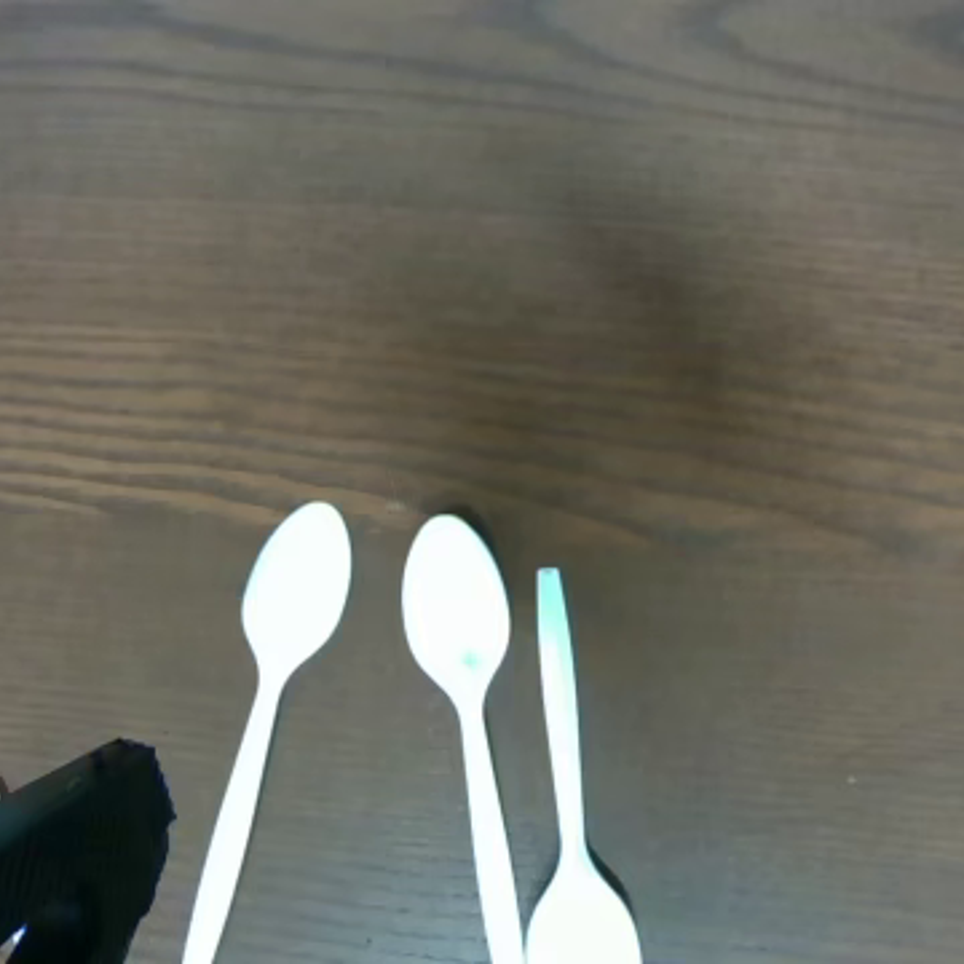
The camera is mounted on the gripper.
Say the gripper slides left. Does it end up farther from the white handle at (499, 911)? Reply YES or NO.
NO
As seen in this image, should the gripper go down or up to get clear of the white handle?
up
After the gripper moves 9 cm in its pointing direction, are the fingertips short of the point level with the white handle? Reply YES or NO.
YES
